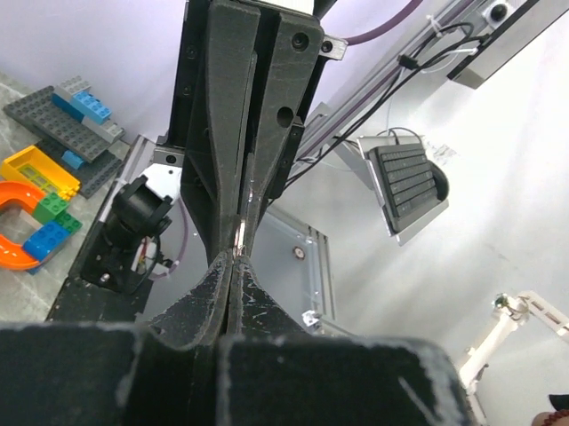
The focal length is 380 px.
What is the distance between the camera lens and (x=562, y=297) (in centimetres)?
155.9

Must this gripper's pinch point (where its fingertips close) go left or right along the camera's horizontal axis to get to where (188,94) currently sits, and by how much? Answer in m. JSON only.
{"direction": "left", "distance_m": 0.028}

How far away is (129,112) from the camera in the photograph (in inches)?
31.18

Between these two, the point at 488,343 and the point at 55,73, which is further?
the point at 488,343

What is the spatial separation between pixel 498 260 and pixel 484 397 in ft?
2.889

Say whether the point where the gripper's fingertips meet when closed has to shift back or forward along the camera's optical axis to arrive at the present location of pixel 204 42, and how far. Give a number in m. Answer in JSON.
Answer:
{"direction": "forward", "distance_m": 0.021}

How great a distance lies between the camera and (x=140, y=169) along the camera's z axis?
77.5 cm

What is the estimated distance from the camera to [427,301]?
1.623 meters

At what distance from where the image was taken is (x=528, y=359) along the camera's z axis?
180.4cm

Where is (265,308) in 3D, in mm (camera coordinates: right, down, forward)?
(-5, 22, 90)

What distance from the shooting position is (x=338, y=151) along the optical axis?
84.7 cm

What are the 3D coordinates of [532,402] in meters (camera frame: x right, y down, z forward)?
(1.080, 0.832, 1.760)

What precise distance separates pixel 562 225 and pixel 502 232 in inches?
6.67

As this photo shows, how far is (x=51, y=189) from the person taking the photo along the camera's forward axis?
58.8 cm

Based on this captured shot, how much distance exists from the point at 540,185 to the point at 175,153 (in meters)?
1.254

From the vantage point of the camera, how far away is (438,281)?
4.986 feet

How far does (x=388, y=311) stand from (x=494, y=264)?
1.504 feet

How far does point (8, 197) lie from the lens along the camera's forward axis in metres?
0.515

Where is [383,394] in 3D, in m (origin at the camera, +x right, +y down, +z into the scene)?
(0.008, 0.015, 0.031)

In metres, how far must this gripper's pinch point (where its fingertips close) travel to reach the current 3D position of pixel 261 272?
0.712

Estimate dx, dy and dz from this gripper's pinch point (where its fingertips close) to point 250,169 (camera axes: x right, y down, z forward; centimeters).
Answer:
(0.4, -3.8, 2.1)

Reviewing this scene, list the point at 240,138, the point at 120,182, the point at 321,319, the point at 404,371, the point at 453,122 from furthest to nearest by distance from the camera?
the point at 453,122, the point at 321,319, the point at 120,182, the point at 240,138, the point at 404,371

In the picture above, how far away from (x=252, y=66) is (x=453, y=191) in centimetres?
113.4

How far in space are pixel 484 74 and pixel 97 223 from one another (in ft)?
2.381

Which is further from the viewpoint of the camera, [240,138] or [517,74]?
[517,74]

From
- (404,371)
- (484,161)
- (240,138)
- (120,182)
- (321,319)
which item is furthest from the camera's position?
(484,161)

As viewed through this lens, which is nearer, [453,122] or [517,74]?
[517,74]
